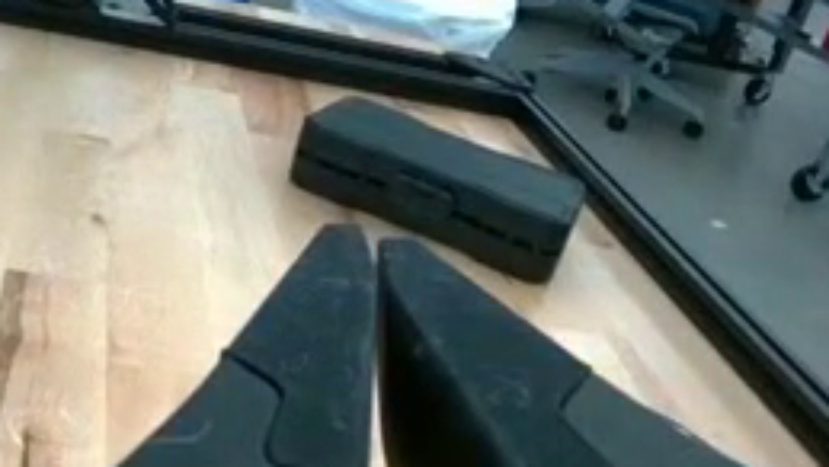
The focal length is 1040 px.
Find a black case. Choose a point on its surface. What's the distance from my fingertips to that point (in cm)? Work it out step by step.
Where the fingertips would meet: at (377, 275), depth: about 10.9 cm
Black case: at (388, 167), depth: about 57.3 cm
Ahead = object depth - fingertip depth = 57.3 - 10.9 = 46.4 cm
Right of the fingertips: about 5.1 cm
Down from the fingertips: about 2.0 cm
Total distance = sqrt(ahead^2 + right^2 + down^2) = sqrt(46.4^2 + 5.1^2 + 2.0^2) = 46.7 cm
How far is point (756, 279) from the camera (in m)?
2.613
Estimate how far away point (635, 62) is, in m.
3.760
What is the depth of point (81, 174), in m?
0.545
